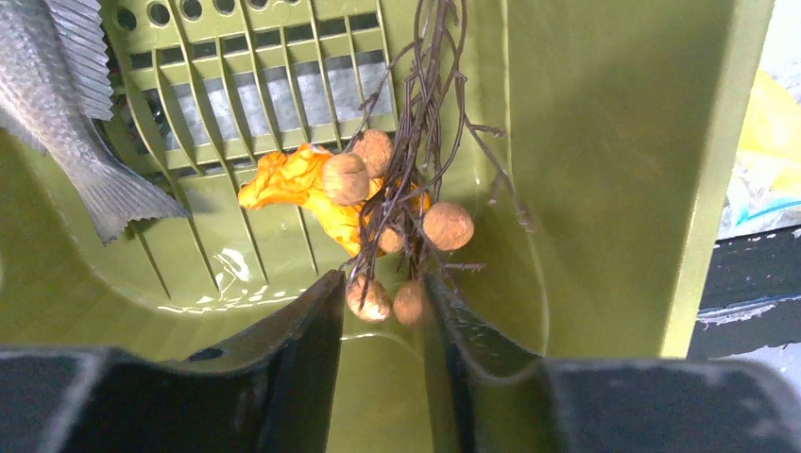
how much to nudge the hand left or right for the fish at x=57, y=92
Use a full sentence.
Laterally, the fish at x=57, y=92 lies away from the gripper tips by 14.3 cm left.

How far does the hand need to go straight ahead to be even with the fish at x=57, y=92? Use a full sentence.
For the fingertips to be even with the fish at x=57, y=92, the arm must advance 7.5 cm.

